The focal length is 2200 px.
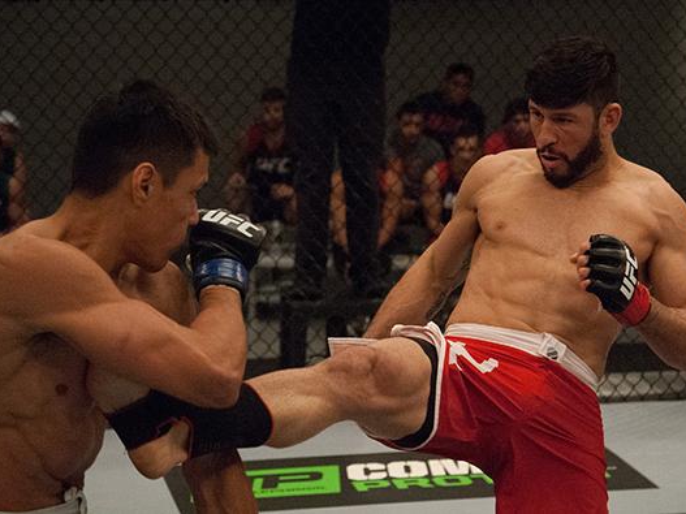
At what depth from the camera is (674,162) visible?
12.6m

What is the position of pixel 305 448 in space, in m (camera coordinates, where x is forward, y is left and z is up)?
(6.81, 0.12, -0.59)

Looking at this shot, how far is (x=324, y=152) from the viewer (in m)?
7.58

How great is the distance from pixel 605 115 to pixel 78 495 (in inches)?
59.5

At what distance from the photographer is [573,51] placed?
4.40 meters

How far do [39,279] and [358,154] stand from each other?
449 cm

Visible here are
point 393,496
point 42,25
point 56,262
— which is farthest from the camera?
point 42,25

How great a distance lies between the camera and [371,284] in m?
7.84

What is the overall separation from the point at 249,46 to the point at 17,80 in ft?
4.17

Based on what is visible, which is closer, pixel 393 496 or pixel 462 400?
pixel 462 400

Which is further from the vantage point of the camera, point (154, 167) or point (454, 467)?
point (454, 467)

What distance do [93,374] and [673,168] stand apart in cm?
953

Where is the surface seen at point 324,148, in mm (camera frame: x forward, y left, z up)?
(7576, 63, 373)

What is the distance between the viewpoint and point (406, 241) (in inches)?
402

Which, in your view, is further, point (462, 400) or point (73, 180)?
point (462, 400)

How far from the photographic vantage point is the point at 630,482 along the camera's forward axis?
20.4 feet

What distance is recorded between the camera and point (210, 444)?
11.7ft

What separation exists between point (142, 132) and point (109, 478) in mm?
3204

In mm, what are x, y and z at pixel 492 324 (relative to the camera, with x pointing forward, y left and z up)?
(4576, -312, -141)

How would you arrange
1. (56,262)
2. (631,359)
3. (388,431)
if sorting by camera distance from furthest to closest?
(631,359)
(388,431)
(56,262)

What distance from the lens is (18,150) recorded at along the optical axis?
10572mm

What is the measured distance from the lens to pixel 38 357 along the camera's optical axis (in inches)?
131

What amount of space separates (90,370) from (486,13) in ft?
30.6
